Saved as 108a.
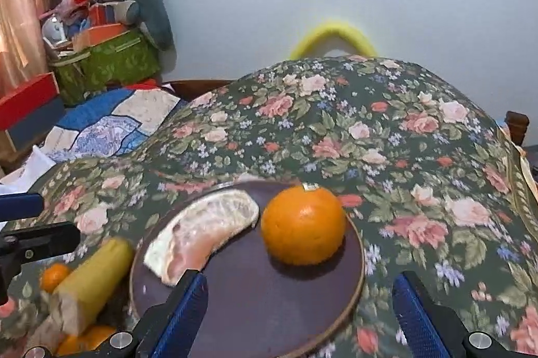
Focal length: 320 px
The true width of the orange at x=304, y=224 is 2.6 in.
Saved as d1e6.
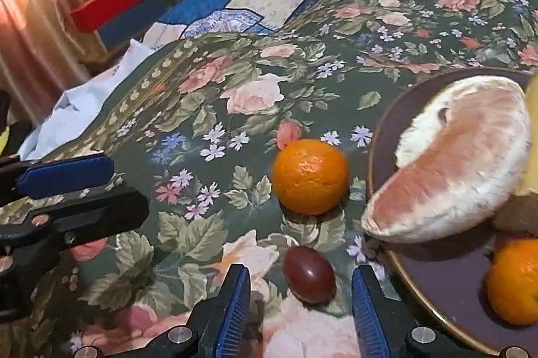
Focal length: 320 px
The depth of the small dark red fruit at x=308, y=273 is 5.0 in.
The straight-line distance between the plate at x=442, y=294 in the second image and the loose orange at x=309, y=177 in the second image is 3.0 in.
